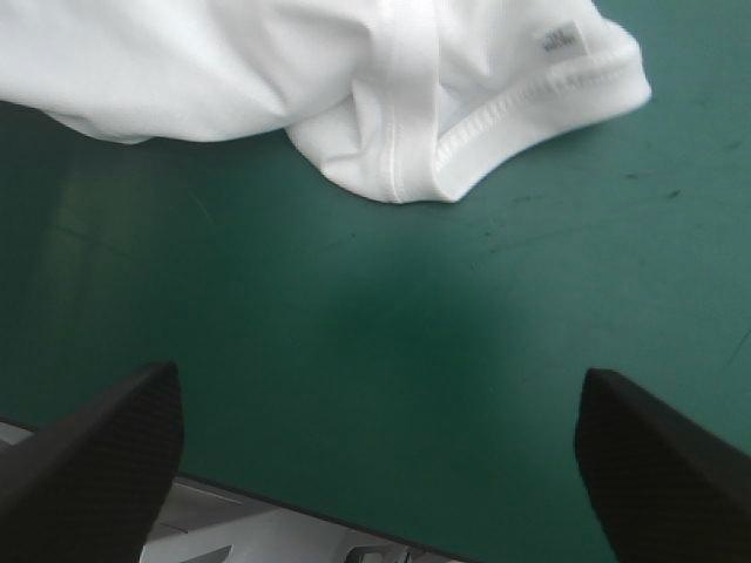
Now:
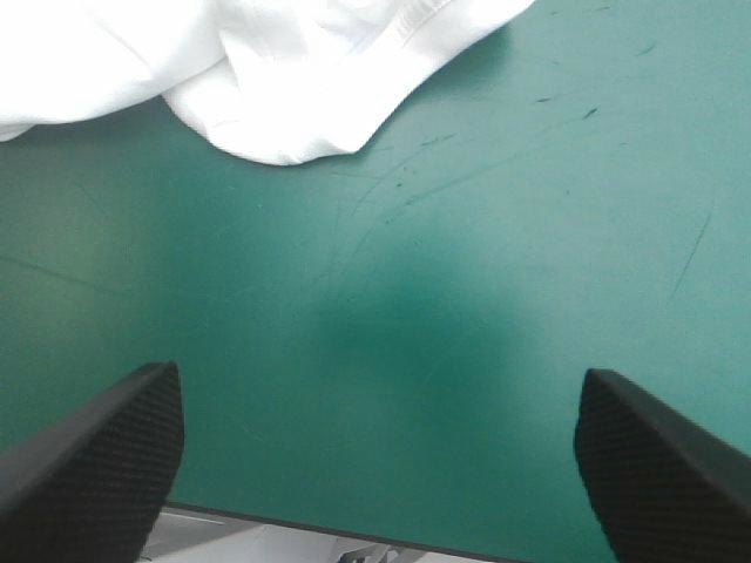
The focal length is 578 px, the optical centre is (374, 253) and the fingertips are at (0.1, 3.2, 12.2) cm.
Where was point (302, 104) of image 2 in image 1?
[414, 152]
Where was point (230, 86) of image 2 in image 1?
[350, 127]
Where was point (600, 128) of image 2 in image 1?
[679, 209]
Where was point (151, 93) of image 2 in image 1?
[279, 125]
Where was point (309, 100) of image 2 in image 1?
[421, 149]
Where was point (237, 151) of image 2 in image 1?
[345, 185]
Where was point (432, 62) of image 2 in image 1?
[540, 132]
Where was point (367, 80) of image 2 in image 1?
[476, 138]
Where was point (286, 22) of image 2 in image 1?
[420, 84]
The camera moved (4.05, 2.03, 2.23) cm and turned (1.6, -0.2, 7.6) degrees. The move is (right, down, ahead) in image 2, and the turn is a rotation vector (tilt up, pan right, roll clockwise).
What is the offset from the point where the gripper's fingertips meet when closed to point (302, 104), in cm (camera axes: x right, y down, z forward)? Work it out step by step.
Same point in image 1: (414, 152)
Lens distortion: small
Corrected for the turn = (414, 152) rotated by (-1.6, 0.2, -7.6) degrees = (403, 164)
Disparity in x = 403 − 302 = 101 px
Pixels from centre = 403 − 374 = 29 px
Depth = (focal length × move right − pixels from centre × move ahead) ÷ disparity = (578 × 4.05 − 29 × 2.23) ÷ 101 = (2340.9 − 64.67) ÷ 101 = 2276.23 ÷ 101 = 22.5 cm
Right of the camera = (x − centre x) × depth ÷ focal length = (302 − 374) × 22.5 ÷ 578 = -2.8 cm
Down from the camera = (y − centre y) × depth ÷ focal length = (104 − 253) × 22.5 ÷ 578 = -5.8 cm
Offset = (right, down, depth) − fingertips = (-2.8, -5.8, 22.5) − (0.1, 3.2, 12.2) = (-2.9, -9.0, 10.3) cm
Would the fingertips close on that exact spot? no
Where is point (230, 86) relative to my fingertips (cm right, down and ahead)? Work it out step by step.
Same point in image 1: (350, 127)
Lens distortion: small
Corrected for the turn = (350, 127) rotated by (-1.6, 0.2, -7.6) degrees = (337, 148)
Disparity in x = 337 − 230 = 107 px
Pixels from centre = 337 − 374 = -37 px
Depth = (focal length × move right − pixels from centre × move ahead) ÷ disparity = (578 × 4.05 − (-37) × 2.23) ÷ 107 = (2340.9 − (-82.51)) ÷ 107 = 2423.41 ÷ 107 = 22.6 cm
Right of the camera = (x − centre x) × depth ÷ focal length = (230 − 374) × 22.6 ÷ 578 = -5.6 cm
Down from the camera = (y − centre y) × depth ÷ focal length = (86 − 253) × 22.6 ÷ 578 = -6.5 cm
Offset = (right, down, depth) − fingertips = (-5.6, -6.5, 22.6) − (0.1, 3.2, 12.2) = (-5.7, -9.7, 10.4) cm
Would the fingertips close on that exact spot? no
